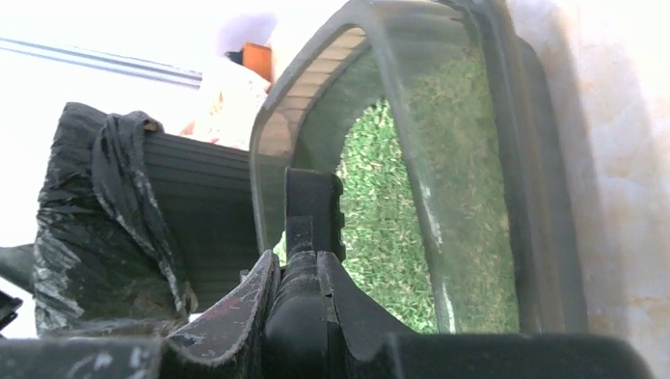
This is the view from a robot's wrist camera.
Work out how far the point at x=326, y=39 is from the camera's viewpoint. 24.6 cm
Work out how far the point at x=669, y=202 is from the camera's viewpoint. 18.4 cm
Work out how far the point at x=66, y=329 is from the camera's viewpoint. 34.0 cm
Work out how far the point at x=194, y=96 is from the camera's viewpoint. 100.8 cm
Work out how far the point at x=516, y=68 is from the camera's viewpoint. 19.0 cm
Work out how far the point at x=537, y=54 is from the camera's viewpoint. 25.2 cm
